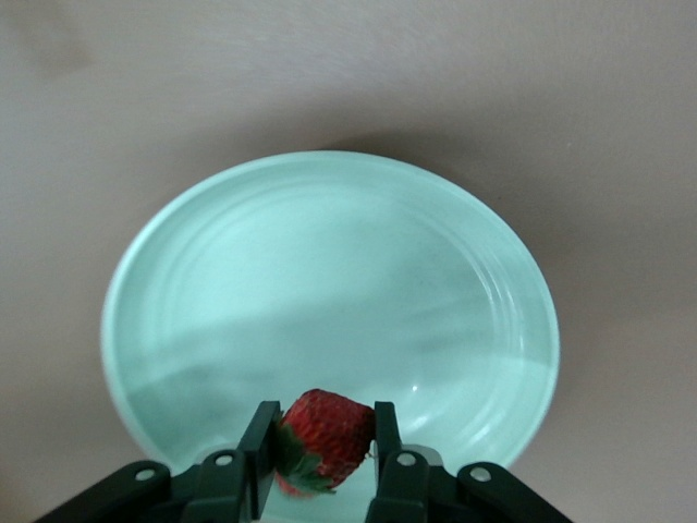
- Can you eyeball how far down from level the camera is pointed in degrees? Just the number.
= 68
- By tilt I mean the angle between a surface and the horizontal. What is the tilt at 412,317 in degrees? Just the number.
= 2
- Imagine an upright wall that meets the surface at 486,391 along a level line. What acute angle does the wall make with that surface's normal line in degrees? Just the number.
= 31
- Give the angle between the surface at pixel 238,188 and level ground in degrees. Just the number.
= 45
